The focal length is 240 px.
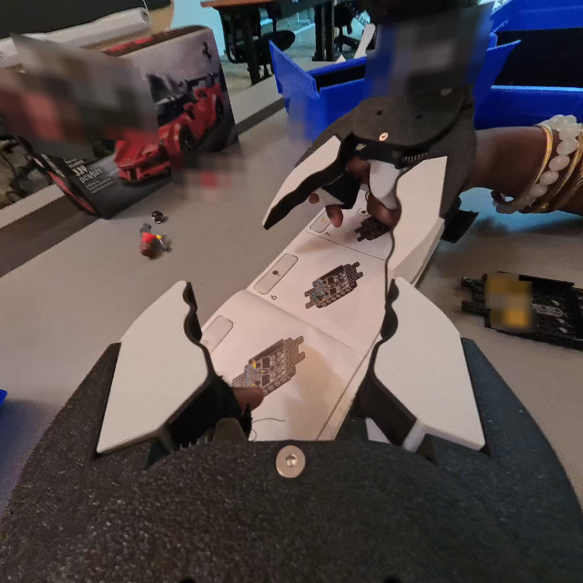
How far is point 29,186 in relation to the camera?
80.83 inches

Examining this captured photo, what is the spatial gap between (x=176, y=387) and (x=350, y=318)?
0.153 m

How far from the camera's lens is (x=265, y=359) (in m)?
0.188

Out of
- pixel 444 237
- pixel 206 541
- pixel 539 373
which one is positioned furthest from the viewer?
pixel 444 237

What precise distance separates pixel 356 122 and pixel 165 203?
278 millimetres

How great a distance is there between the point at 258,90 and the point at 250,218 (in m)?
0.513

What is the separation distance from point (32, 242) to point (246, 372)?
14.54 inches

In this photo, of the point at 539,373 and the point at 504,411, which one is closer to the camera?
the point at 504,411

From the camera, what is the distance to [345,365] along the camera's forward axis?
0.177 meters

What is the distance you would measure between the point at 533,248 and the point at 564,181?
0.057m

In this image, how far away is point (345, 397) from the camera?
165 millimetres

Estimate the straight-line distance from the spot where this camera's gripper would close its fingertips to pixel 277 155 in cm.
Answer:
32.6

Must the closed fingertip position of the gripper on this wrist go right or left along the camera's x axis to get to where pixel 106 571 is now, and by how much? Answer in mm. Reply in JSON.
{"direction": "left", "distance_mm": 28}

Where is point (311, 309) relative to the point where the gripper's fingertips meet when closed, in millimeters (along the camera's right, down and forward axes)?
(17, 24, 65)

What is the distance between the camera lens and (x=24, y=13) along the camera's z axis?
27.6cm

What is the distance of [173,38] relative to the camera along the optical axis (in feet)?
1.002

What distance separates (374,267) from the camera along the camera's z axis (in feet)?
0.744

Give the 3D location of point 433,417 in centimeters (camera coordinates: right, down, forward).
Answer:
(3.5, 3.1, 6.1)

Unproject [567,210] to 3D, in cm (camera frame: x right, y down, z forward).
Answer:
(23.5, -6.9, 20.8)

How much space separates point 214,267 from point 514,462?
24.9 cm

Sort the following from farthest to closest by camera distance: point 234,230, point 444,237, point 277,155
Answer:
point 277,155 > point 234,230 > point 444,237

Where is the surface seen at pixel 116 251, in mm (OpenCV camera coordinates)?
(-211, -48, 294)

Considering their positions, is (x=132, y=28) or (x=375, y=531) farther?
(x=132, y=28)

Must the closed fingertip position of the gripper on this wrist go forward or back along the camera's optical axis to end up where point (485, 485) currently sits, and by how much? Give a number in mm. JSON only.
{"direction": "back", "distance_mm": 95}

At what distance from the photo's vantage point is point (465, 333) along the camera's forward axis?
18.1 centimetres

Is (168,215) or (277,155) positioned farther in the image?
(277,155)

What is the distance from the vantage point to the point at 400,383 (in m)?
0.069
